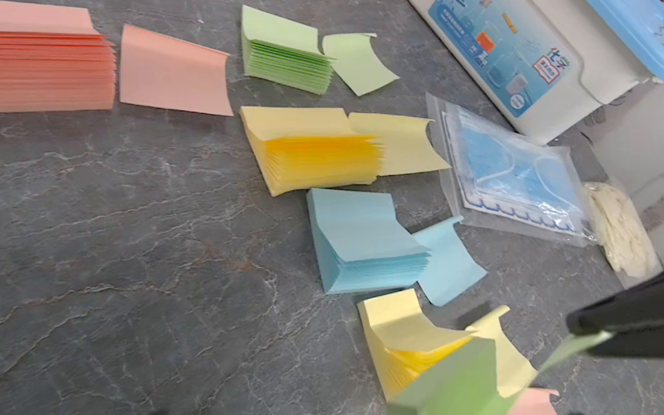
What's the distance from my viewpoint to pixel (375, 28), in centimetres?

52.3 centimetres.

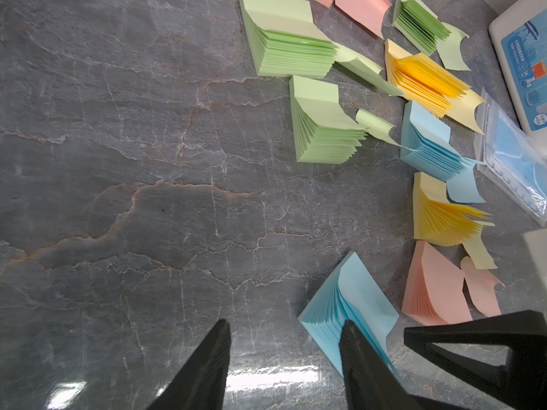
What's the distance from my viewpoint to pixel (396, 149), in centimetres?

26.8 centimetres.

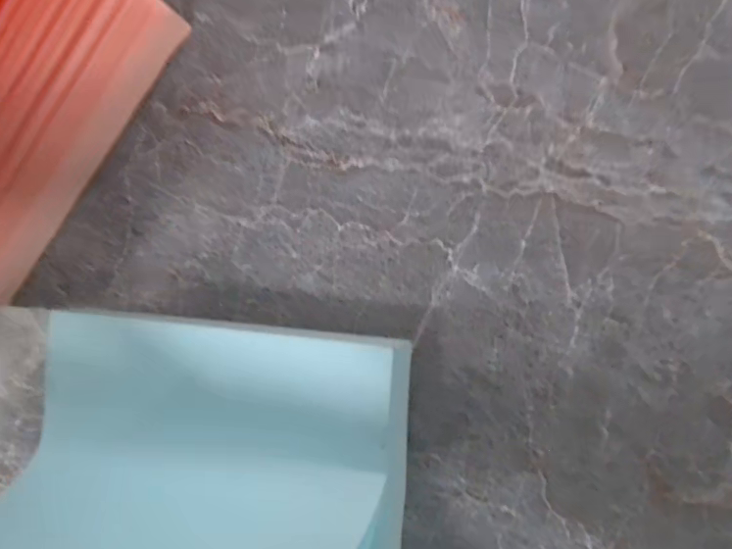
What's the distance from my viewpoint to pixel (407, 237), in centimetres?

14.1 centimetres.

